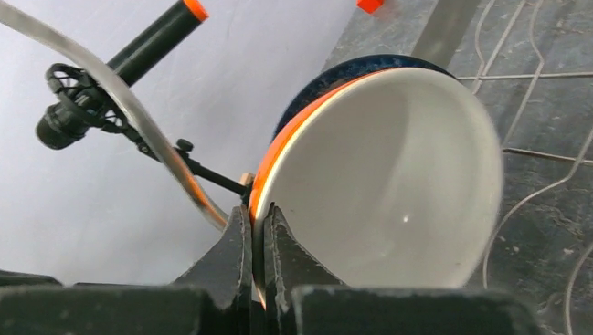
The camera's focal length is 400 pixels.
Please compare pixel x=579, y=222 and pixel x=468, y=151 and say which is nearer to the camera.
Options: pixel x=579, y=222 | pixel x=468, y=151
pixel x=468, y=151
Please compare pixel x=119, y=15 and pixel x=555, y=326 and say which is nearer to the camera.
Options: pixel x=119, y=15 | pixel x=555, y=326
pixel x=555, y=326
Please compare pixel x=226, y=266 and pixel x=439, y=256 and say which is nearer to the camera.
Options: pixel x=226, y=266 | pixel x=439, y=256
pixel x=226, y=266
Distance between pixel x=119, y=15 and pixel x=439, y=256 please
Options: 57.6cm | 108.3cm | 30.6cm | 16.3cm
57.6cm
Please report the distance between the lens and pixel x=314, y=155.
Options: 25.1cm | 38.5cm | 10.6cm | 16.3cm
16.3cm
